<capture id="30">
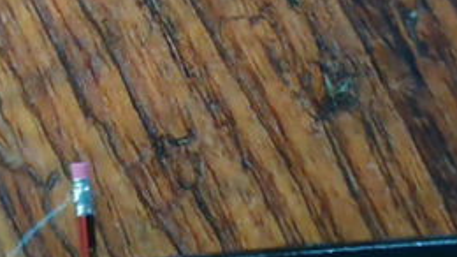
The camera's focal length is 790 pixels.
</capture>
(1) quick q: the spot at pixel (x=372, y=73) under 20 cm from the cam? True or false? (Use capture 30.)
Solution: False
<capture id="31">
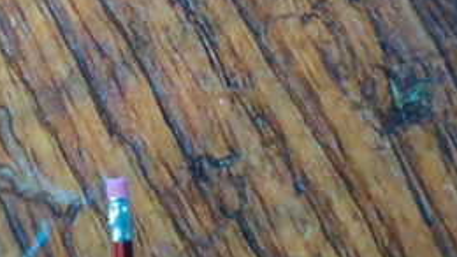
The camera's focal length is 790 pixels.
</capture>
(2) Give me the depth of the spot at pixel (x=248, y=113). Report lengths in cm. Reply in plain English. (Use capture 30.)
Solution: The camera is 35.3 cm from the spot at pixel (x=248, y=113).
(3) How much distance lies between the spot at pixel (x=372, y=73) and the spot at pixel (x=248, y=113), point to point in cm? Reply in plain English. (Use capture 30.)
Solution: The distance is about 5.7 cm.
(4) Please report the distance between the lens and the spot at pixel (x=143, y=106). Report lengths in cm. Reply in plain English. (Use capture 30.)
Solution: I'd say 34.9 cm.
